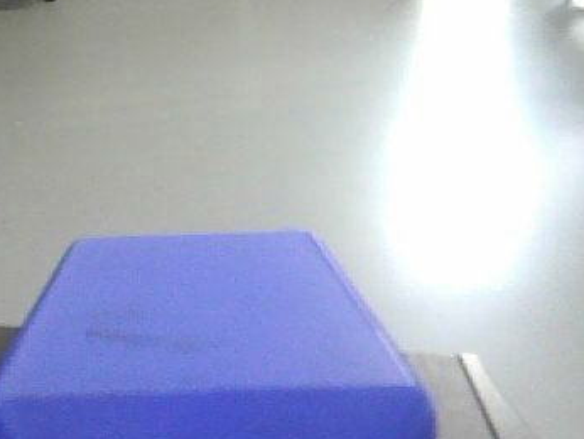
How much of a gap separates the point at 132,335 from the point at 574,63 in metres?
2.89

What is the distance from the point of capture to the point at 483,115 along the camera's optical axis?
2.48m

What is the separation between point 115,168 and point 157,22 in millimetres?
1120

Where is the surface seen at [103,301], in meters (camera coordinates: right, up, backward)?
(-0.022, -0.009, -0.095)

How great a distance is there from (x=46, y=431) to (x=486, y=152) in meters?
2.29

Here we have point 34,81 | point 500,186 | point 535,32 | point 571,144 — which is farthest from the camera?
point 535,32

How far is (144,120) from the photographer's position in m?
2.46

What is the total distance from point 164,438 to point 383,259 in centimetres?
181.7

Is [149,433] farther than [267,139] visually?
No

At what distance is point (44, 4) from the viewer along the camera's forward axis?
3.34 m

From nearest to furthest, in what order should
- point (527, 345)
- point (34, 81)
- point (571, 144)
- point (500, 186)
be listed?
point (527, 345) < point (500, 186) < point (571, 144) < point (34, 81)

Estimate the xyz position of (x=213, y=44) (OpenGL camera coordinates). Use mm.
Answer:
(-278, 623, -2960)

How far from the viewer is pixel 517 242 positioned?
1943 mm

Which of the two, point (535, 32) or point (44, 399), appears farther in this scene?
point (535, 32)

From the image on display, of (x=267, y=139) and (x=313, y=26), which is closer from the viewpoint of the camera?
(x=267, y=139)

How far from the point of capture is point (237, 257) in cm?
10.8

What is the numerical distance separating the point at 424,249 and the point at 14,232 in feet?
3.15

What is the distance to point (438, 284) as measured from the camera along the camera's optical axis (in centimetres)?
180.1

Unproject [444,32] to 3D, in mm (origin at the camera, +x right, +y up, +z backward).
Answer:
(530, 657, -3037)

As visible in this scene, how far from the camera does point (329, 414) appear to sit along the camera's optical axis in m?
0.08

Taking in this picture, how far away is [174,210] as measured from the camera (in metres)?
2.04

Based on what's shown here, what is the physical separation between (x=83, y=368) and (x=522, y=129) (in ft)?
7.96

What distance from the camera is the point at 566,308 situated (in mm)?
1749
